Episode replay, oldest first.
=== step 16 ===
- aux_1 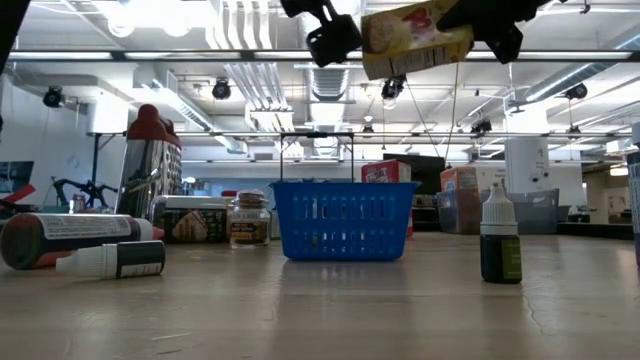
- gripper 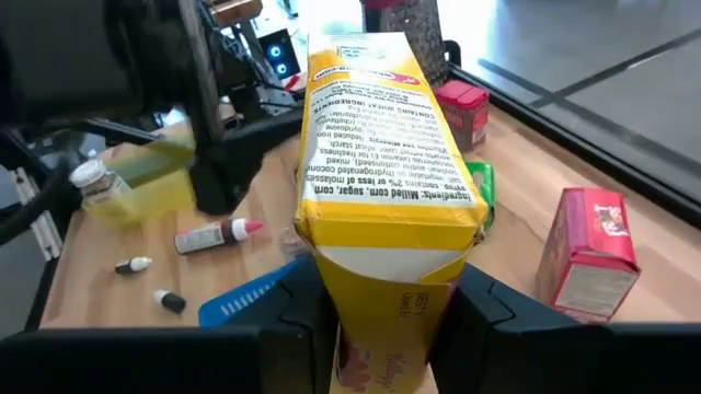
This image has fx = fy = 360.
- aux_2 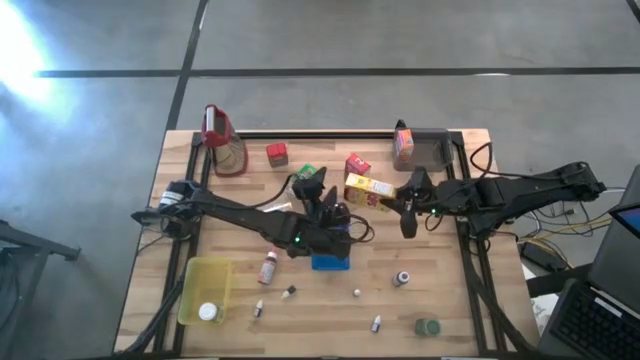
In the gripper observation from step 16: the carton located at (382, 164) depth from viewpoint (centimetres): 7
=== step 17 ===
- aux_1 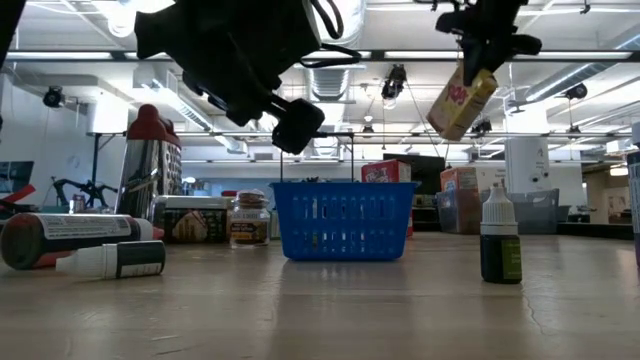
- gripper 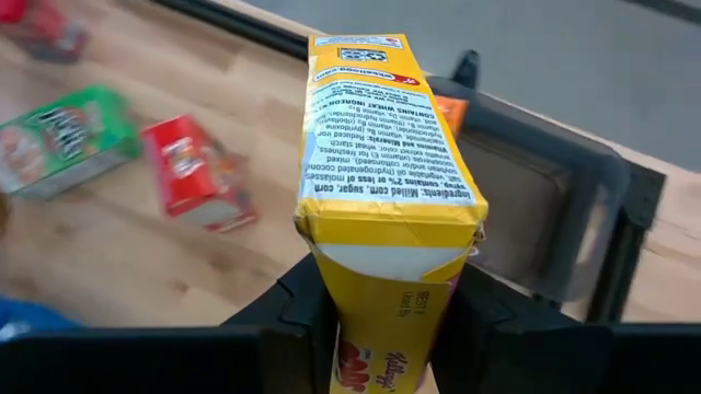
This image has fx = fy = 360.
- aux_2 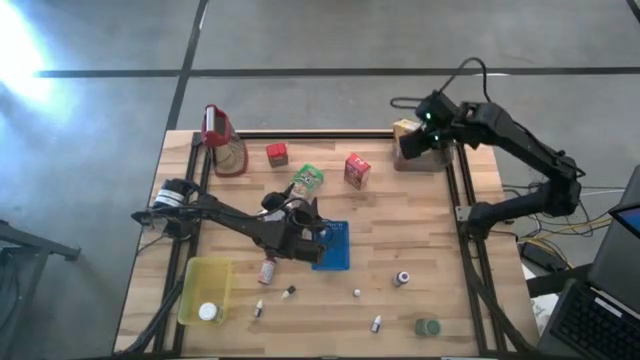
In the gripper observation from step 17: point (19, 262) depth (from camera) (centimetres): 38
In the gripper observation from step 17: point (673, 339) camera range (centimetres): 4
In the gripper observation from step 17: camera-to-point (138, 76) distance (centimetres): 41
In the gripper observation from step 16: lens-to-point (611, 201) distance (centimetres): 26
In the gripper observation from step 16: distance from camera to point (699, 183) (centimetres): 139
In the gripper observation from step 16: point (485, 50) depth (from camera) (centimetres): 247
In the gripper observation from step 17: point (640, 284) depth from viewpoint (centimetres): 36
